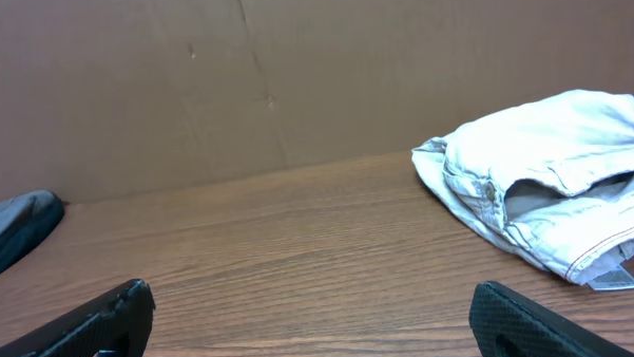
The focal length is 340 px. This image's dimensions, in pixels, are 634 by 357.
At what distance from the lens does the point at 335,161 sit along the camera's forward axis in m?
0.635

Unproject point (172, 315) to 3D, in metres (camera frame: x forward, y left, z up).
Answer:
(0.367, 0.156, -0.147)

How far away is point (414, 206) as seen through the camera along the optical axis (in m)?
0.458

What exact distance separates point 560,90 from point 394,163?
0.964ft

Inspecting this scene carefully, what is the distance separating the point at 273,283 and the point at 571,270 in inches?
10.92

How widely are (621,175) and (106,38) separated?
0.708 meters

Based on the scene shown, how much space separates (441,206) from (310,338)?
0.791 feet

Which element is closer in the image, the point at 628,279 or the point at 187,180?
the point at 628,279

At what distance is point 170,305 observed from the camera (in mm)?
379

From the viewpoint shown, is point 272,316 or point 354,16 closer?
point 272,316

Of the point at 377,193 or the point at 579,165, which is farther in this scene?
the point at 377,193

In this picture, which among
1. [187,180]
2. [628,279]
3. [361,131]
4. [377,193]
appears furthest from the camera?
[187,180]

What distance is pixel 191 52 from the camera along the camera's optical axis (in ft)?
1.799

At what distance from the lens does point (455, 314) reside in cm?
29.9

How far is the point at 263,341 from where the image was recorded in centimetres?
31.3

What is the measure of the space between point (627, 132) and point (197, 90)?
591mm

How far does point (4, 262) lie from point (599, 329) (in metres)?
0.750

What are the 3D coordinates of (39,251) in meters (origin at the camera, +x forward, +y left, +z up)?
(0.551, 0.456, -0.121)

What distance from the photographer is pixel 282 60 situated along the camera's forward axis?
55.2 cm

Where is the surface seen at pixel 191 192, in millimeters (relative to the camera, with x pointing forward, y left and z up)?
(641, 237, -27)

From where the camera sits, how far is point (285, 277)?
0.384 m

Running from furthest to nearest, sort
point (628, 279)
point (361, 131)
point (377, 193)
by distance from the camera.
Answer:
1. point (361, 131)
2. point (377, 193)
3. point (628, 279)

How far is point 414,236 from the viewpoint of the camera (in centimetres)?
40.4
